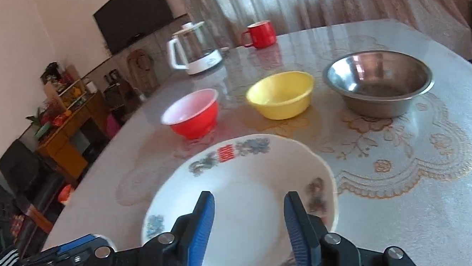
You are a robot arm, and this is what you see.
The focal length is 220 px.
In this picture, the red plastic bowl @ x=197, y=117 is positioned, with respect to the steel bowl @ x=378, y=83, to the left.
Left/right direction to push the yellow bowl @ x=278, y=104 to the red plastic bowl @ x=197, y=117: left.
